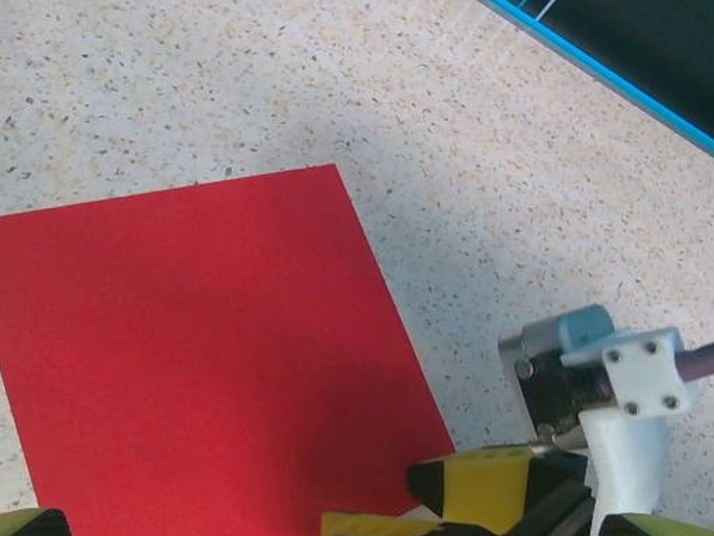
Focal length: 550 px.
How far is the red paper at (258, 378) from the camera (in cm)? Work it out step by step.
True span ≈ 18.8 cm
Edges: (24, 447), (405, 335)
Span in pixels = √((405 - 24)² + (447 - 335)²) = 397 px
Depth = focal length · true span / span in pixels = 550 · 18.8 / 397 = 26.0 cm
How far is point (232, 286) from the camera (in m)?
0.271
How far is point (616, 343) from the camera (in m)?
0.143
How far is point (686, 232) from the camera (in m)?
0.417
